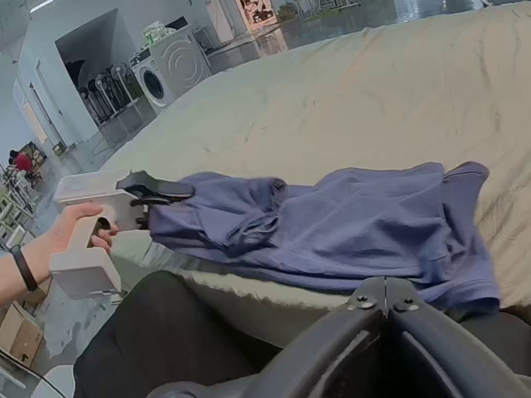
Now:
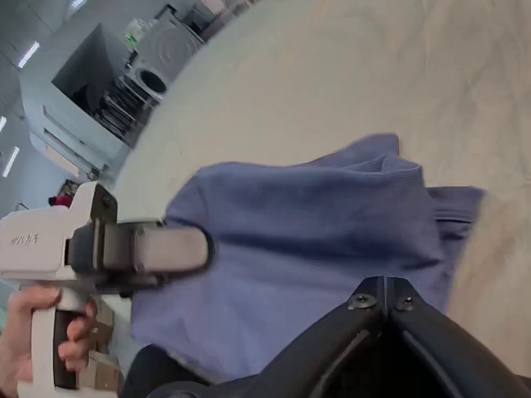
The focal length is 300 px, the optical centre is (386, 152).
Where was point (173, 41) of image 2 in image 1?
[184, 55]
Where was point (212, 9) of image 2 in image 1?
[220, 37]
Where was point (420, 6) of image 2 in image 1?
[411, 101]
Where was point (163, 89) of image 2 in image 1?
[160, 95]
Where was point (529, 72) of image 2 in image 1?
[459, 148]
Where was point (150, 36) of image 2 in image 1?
[165, 42]
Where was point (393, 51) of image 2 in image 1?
[389, 124]
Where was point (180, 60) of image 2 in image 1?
[186, 75]
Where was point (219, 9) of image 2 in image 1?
[227, 39]
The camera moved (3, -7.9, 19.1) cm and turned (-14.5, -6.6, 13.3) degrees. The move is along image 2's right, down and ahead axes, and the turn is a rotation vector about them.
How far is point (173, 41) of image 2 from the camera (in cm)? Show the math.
Match in image 1: (184, 55)
Lens distortion: too large to triangulate
Depth: about 226.9 cm
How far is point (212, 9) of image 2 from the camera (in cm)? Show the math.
Match in image 1: (220, 37)
Lens distortion: too large to triangulate
Depth: about 629.4 cm
